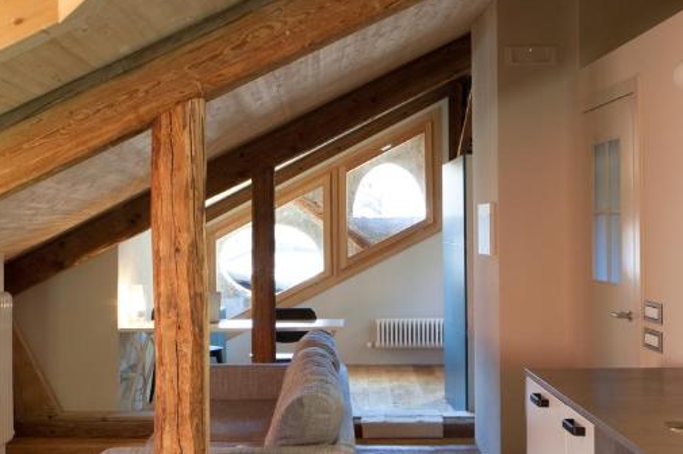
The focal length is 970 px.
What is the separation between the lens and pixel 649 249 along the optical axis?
398 centimetres

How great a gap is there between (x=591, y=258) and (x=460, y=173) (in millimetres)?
1793

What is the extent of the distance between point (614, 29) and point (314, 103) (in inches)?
87.1

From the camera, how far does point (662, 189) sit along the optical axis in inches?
152

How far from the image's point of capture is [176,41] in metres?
2.86

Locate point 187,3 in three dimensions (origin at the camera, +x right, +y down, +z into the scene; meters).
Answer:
(-0.43, -0.62, 2.68)

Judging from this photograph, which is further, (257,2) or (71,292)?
(71,292)

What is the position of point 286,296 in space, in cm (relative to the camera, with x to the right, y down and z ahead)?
(-58, 72, 997)

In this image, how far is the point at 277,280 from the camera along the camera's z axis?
10041mm

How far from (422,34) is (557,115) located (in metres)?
1.14

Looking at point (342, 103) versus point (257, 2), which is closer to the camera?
point (257, 2)

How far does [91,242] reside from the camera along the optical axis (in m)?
6.51

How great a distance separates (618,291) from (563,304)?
801 millimetres

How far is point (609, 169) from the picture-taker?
4.63 m

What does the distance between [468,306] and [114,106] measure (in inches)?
166

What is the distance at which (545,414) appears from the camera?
3.03 meters

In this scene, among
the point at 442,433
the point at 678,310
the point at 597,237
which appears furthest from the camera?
the point at 442,433

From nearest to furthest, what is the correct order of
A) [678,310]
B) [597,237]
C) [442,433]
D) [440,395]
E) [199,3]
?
[199,3] → [678,310] → [597,237] → [442,433] → [440,395]

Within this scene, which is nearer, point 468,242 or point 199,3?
point 199,3

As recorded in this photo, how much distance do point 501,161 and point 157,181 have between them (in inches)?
108

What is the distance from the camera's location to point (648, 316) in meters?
3.98

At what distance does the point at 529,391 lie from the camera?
3.28 meters

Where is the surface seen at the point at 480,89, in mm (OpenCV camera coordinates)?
(818, -807, 5765)
